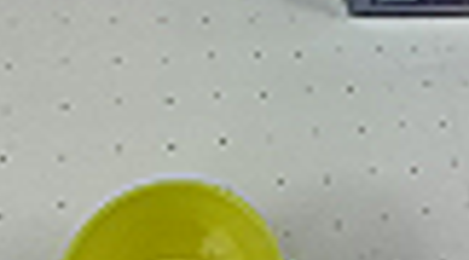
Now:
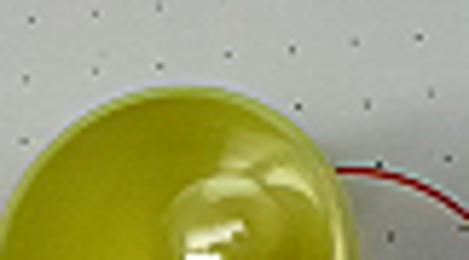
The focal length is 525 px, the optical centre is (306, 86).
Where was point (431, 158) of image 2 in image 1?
[277, 232]
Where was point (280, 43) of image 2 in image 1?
[165, 140]
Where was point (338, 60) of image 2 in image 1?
[210, 155]
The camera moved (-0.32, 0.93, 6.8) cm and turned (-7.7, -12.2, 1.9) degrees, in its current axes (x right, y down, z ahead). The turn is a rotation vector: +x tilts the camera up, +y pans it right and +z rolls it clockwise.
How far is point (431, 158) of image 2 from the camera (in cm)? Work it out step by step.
Match in image 1: (277, 232)
Lens distortion: small
Corrected for the turn = (277, 232) rotated by (7.7, 12.2, -1.9) degrees = (393, 158)
Disparity in x = 393 - 431 = -38 px
Pixels from centre = 393 - 306 = 87 px
Depth = (focal length × move right - pixels from centre × move ahead) / disparity = (525 × (-0.32) - 87 × 6.8) / (-38) = (-168 - 591.6) / (-38) = -759.6 / (-38) = 20.0 cm
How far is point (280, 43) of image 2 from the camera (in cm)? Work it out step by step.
Match in image 1: (165, 140)
Lens distortion: small
Corrected for the turn = (165, 140) rotated by (7.7, 12.2, -1.9) degrees = (281, 71)
Disparity in y = 71 - 43 = 28 px
Pixels from centre = 71 - 86 = -15 px
Depth = (focal length × move down - pixels from centre × move ahead) / disparity = (525 × 0.93 - (-15) × 6.8) / 28 = (488.25 - (-102)) / 28 = 590.25 / 28 = 21.1 cm
